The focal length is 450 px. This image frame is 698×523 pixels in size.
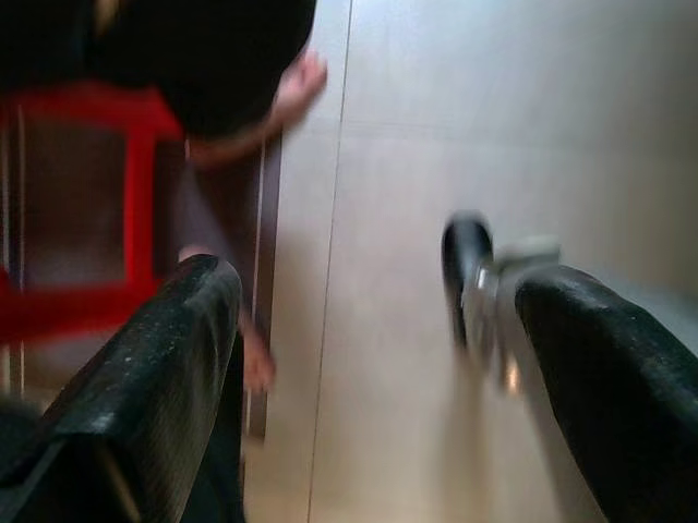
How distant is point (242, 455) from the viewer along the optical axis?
0.741 meters

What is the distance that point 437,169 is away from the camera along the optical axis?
2.072 feet

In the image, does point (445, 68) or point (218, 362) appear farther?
point (445, 68)

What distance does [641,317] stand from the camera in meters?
0.071

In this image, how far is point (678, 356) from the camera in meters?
0.063

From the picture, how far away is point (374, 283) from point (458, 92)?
0.968 feet

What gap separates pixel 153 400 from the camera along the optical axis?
0.193ft

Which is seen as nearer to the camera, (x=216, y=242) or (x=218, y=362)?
(x=218, y=362)

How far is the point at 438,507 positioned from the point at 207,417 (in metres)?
0.735

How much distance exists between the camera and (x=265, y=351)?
69.6 centimetres

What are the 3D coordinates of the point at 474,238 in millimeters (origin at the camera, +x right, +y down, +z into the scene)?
(166, -30, 609)

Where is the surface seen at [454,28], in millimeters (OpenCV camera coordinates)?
(138, -316, 607)

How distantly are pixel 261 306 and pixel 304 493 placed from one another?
0.317m

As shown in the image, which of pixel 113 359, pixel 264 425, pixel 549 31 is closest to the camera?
pixel 113 359

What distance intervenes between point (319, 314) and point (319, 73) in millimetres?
350

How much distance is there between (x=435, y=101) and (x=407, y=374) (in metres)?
0.398

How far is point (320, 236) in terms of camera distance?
26.32 inches

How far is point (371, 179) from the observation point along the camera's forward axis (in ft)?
2.124

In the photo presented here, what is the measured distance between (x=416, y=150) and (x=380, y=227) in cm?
12.0

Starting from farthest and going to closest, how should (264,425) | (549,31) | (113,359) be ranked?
(264,425), (549,31), (113,359)

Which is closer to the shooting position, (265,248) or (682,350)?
(682,350)

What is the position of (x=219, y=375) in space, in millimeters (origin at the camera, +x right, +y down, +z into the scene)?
(-25, 22, 83)

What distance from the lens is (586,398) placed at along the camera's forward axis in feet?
0.250
